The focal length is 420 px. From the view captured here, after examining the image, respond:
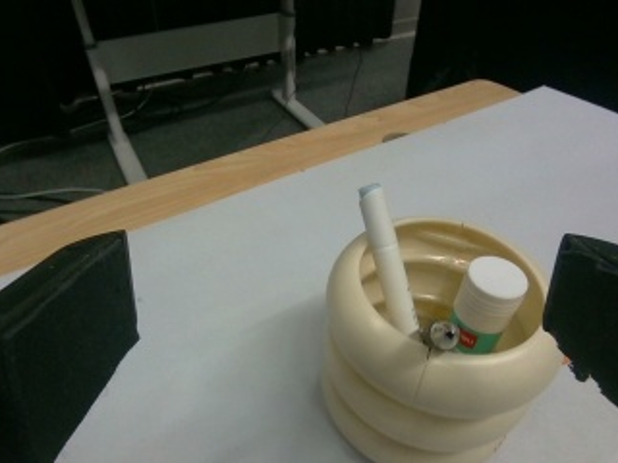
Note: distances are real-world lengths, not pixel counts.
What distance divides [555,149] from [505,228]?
0.165m

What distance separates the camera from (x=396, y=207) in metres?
0.380

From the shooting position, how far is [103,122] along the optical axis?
1790 mm

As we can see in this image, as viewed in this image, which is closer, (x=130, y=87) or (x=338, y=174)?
(x=338, y=174)

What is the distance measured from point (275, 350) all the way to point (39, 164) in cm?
165.2

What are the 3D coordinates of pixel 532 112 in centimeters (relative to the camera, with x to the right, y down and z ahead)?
(27.6, -14.7, 52.4)

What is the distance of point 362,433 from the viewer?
0.205m

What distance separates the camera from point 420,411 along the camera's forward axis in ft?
0.565

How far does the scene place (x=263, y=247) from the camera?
0.338 m

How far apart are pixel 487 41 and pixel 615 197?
74.9cm

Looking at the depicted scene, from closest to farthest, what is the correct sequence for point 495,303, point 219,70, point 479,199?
1. point 495,303
2. point 479,199
3. point 219,70

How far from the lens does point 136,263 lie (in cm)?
32.2

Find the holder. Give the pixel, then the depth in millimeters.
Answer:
[429, 377], 156 millimeters

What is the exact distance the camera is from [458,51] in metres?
1.070

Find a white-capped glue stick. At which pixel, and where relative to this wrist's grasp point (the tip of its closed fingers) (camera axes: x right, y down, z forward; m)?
(487, 296), offset (0.069, 0.020, 0.065)

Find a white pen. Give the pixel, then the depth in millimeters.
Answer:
(389,255), 192 millimeters

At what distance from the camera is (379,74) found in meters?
2.209

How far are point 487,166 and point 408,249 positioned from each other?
25.5cm

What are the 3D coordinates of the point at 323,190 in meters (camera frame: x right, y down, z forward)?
(0.013, -0.039, 0.398)

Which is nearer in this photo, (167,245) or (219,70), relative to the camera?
(167,245)
